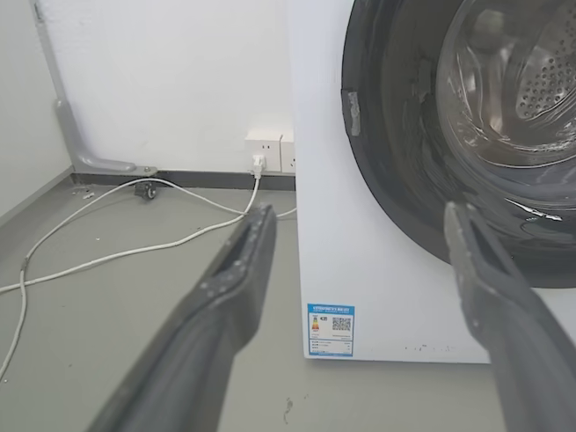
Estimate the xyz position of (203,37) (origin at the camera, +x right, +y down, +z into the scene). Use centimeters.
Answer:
(-20.0, -42.7, 105.4)

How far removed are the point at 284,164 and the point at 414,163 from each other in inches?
29.63

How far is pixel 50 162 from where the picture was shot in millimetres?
1194

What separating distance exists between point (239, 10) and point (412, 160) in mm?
731

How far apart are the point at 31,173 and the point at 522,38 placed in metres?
1.120

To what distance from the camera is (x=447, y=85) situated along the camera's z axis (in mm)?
428

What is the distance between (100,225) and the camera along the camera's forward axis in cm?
116.6

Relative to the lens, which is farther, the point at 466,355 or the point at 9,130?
the point at 9,130

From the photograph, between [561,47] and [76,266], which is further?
[76,266]

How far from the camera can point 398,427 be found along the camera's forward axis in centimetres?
61.6

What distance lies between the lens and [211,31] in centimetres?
104.0

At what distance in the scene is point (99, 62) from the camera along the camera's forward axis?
1.139m

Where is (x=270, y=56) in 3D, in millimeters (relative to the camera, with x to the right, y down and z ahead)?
(-43, -387, 1049)

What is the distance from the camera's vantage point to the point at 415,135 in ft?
1.443

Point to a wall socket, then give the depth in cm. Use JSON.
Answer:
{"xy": [264, 144], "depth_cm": 117.9}

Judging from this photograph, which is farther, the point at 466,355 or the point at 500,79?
the point at 466,355

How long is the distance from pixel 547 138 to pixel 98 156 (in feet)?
3.836

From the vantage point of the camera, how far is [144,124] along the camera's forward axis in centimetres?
121.6
